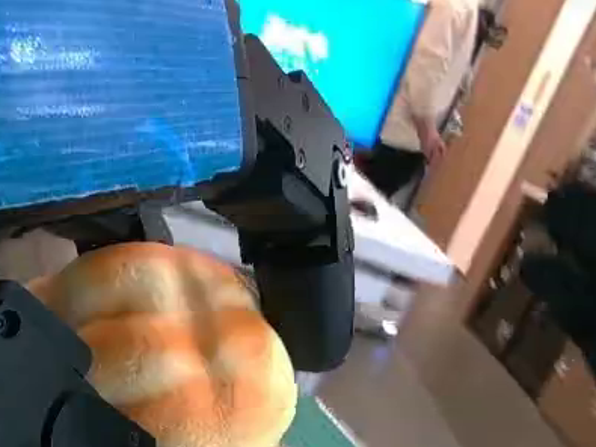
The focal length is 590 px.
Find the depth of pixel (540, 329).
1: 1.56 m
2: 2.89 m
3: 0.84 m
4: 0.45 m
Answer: 2
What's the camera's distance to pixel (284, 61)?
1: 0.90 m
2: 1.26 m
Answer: 2
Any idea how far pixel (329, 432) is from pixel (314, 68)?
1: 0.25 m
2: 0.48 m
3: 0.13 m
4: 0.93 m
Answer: 4
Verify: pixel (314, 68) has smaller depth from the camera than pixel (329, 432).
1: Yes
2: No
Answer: 2
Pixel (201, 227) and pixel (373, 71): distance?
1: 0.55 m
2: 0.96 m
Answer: 1
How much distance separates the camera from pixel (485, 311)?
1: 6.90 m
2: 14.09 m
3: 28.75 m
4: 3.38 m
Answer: 4
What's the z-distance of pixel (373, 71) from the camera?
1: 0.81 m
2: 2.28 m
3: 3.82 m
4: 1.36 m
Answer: 4
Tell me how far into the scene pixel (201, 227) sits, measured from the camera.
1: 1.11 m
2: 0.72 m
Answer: 1
